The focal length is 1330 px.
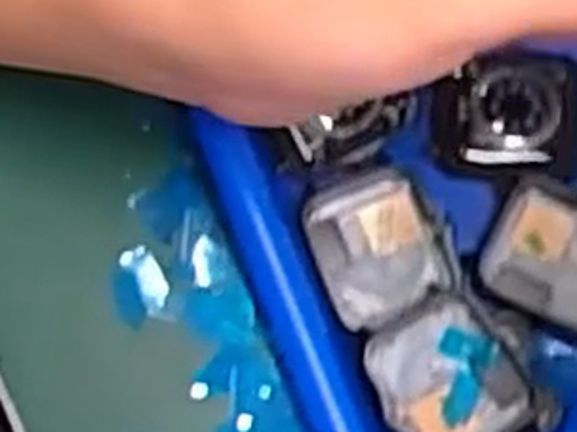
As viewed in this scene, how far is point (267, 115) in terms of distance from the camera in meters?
0.324

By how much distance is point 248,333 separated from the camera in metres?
0.378

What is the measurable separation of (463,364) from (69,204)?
0.123m

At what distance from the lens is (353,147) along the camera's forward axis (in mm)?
380

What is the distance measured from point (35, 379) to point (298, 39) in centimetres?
14.8

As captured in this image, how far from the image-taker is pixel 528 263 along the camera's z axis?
0.378 meters

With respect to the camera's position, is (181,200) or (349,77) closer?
(349,77)

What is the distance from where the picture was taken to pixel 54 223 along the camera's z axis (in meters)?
0.389

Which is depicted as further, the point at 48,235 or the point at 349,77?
the point at 48,235

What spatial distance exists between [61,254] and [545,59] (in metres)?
0.150

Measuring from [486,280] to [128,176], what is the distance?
108 millimetres

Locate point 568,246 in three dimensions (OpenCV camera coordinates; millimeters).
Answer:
(79, 9, 380)

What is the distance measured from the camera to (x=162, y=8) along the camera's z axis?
299 millimetres

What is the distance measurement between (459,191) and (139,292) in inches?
3.79

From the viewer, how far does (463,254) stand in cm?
37.7

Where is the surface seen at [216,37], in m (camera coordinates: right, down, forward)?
(-0.016, -0.039, 0.293)

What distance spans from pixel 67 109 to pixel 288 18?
132 millimetres

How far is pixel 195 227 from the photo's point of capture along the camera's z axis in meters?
0.386

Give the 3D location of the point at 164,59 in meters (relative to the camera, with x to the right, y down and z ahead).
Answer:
(-0.029, -0.036, 0.311)

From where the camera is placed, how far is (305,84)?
0.296 m
